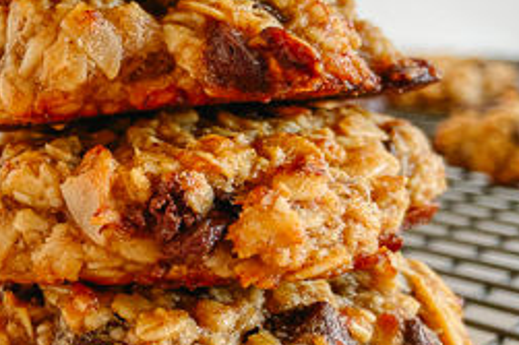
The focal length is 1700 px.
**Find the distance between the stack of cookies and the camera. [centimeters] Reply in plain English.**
I'd say 24.9cm.

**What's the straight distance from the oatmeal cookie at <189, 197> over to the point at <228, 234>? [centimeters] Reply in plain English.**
About 0.8cm.

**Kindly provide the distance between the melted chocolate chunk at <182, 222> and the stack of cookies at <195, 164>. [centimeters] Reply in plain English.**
My estimate is 1.0cm.

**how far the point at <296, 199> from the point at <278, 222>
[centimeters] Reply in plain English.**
About 0.6cm.

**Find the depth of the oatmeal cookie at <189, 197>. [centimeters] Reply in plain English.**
24.5cm, roughly.

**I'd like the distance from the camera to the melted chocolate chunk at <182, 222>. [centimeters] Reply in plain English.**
It's 24.4cm away.

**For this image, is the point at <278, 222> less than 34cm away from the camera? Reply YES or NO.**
YES

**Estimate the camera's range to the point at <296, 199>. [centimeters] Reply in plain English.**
About 24.9cm from the camera.

